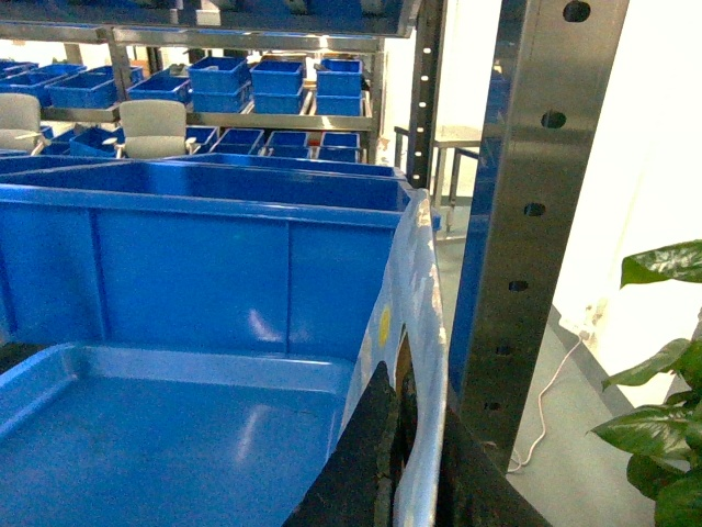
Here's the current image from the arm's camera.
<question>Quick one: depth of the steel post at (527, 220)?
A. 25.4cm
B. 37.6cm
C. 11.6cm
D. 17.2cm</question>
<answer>A</answer>
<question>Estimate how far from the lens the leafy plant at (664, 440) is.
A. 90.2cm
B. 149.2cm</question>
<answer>A</answer>
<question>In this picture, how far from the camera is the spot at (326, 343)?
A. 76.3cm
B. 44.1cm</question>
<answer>B</answer>
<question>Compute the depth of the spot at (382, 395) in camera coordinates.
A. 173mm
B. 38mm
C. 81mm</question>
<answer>C</answer>
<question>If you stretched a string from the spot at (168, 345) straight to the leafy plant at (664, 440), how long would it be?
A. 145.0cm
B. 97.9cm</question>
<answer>B</answer>
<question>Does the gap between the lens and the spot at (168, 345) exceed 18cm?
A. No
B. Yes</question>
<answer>B</answer>
